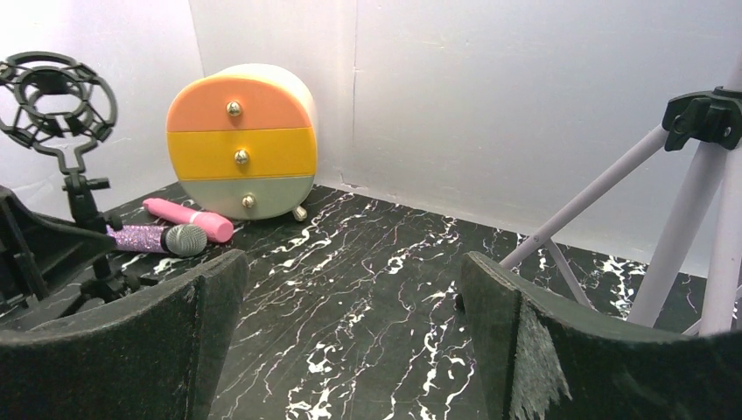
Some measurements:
<question>I need to line up with the black mic tripod located at (52, 80). How far sideways, in m?</question>
<answer>Left by 0.275 meters</answer>
<question>How far does the arm still need to advance before the fingertips are even with the black mic tripod located at (52, 80), in m?</question>
<answer>Approx. 0.229 meters</answer>
